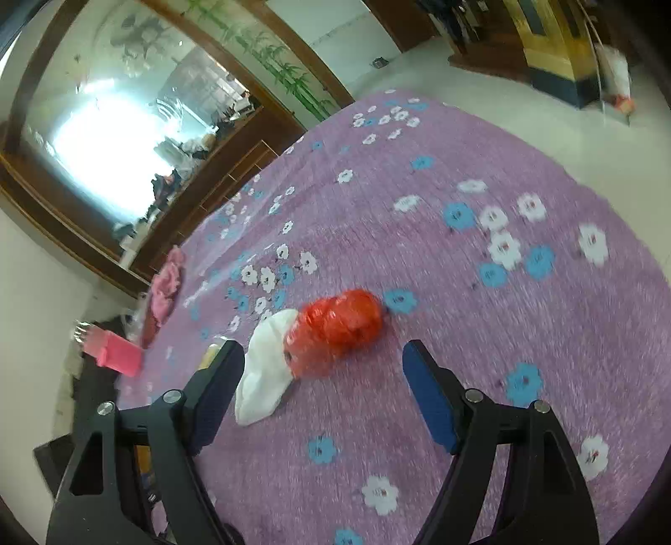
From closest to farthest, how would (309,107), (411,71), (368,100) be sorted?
(368,100)
(309,107)
(411,71)

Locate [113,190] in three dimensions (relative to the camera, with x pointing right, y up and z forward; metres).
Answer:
(-1.267, 0.524, 1.119)

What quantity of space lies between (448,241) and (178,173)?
117.1cm

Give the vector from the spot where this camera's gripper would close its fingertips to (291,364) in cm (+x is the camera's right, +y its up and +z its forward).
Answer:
(-2.0, -1.6, 1.9)

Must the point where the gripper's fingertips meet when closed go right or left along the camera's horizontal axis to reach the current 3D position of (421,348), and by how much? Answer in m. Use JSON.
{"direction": "right", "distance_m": 0.040}

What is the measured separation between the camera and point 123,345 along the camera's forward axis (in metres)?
0.427

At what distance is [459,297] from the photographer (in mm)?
140

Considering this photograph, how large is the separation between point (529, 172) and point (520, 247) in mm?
70

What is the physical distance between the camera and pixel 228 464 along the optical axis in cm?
18.0

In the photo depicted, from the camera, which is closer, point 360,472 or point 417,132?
point 360,472

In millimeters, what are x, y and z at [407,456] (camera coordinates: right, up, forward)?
(46, -98, 111)

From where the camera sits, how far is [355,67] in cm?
297.1

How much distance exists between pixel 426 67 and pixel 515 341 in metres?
3.413

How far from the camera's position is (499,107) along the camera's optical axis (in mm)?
1191

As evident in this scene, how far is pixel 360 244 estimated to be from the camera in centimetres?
22.1

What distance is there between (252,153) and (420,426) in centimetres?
109.0

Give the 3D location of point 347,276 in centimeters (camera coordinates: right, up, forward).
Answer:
(2.0, 0.0, 21.1)

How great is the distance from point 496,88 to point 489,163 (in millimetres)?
2158

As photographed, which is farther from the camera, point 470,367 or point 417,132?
point 417,132

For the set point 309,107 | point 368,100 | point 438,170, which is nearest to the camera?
point 438,170

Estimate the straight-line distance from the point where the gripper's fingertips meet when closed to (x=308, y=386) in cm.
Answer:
6.7

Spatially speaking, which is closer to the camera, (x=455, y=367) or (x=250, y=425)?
(x=455, y=367)

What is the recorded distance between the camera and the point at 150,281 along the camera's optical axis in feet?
4.391

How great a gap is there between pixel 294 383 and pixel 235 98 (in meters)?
1.215

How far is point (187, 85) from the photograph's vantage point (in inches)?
32.28

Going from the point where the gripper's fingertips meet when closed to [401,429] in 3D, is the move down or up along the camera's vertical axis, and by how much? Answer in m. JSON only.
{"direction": "down", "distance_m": 0.049}

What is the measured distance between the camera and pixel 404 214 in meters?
0.204
